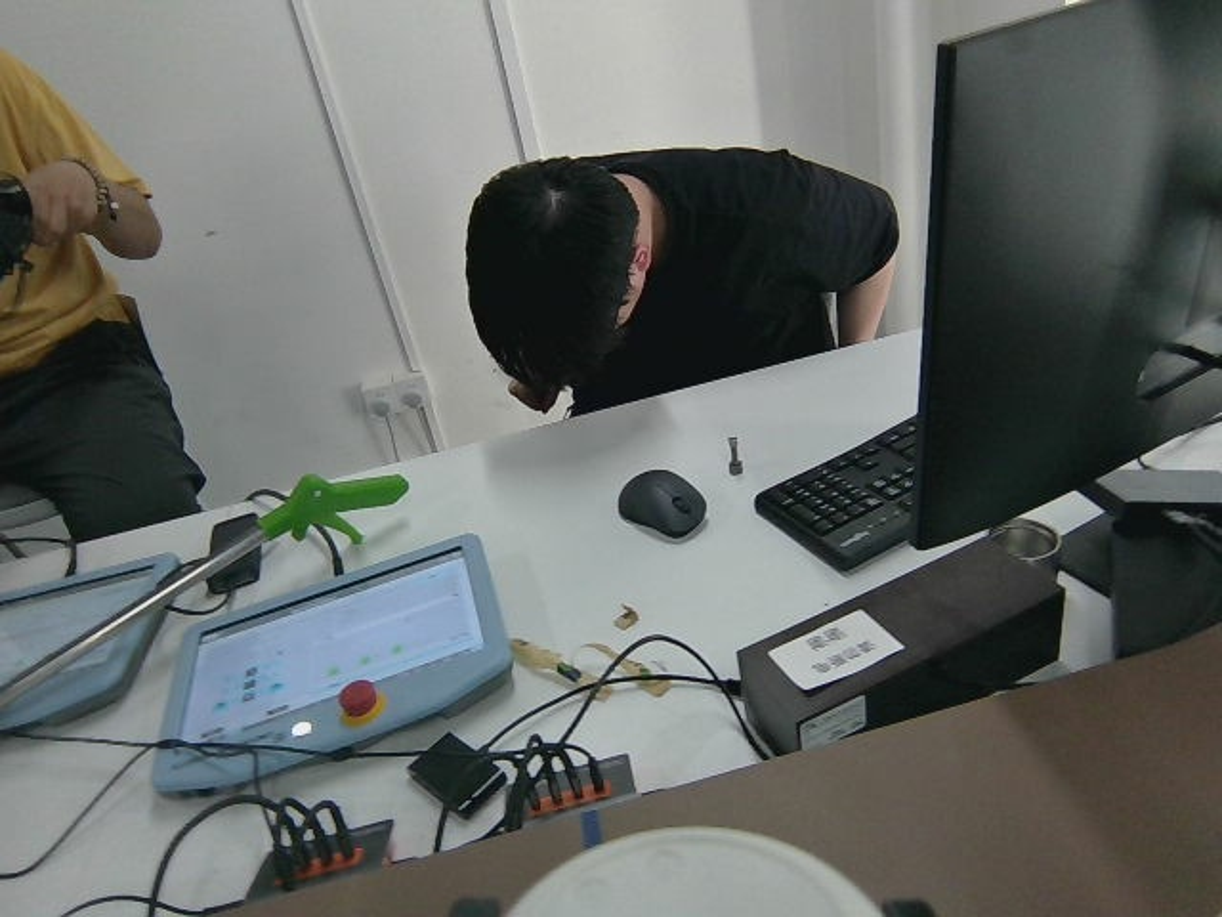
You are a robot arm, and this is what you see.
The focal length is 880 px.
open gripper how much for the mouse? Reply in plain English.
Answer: The real-world width of the mouse is close to 9.0 centimeters.
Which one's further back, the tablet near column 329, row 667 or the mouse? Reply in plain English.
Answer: Between the tablet near column 329, row 667 and the mouse, the object deeper in the scene is the mouse.
